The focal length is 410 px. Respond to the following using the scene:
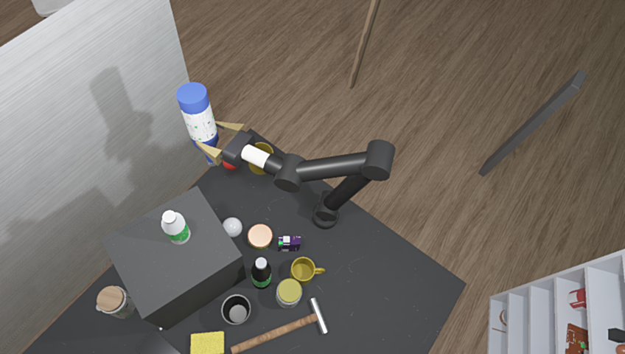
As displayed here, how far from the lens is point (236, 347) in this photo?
1.23 m

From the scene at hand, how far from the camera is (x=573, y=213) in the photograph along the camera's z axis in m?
2.41

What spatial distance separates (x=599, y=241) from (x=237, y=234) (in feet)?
7.01

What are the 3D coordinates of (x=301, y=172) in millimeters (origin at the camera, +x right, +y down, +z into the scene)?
(-27, -12, 1058)

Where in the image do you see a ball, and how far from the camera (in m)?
[232,226], 1.349 m

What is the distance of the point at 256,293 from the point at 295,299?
166 mm

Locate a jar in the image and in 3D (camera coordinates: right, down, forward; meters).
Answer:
(288,293), at (-0.072, 0.348, 1.234)

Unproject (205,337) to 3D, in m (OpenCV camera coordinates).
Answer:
(-0.319, 0.481, 1.235)

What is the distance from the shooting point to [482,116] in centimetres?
265.5

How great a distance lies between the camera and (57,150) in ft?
4.23

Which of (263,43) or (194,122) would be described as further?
(263,43)

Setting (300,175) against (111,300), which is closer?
(300,175)

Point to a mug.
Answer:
[304,271]

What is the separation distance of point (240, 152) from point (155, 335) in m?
0.62

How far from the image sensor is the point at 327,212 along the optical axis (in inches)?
52.08

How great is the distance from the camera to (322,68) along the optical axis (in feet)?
8.82

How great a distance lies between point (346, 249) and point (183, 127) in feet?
3.05

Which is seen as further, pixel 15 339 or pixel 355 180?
pixel 15 339

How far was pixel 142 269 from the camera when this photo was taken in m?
1.05

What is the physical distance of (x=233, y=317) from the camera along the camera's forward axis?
4.220ft

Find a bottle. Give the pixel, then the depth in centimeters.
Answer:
[175,227], 99.6 centimeters
